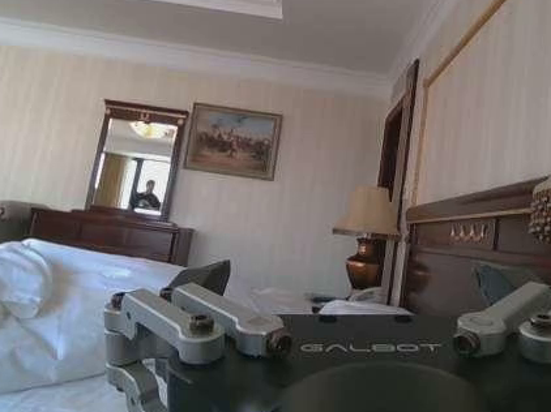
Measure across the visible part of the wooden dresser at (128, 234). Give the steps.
True size ≈ 124.1 cm
Endpoints: (32, 217), (191, 245)
Size in the image = √((191 - 32)² + (245 - 217)²) = 161 px
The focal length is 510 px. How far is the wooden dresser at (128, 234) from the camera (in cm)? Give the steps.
Distance = focal length × true size / size in the image = 510 × 124.1 / 161 = 393.1 cm
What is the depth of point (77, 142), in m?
4.561
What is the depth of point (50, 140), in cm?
454.7
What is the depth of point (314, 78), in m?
4.774
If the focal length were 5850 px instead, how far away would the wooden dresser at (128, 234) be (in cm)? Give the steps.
Distance = focal length × true size / size in the image = 5850 × 124.1 / 161 = 4509.2 cm
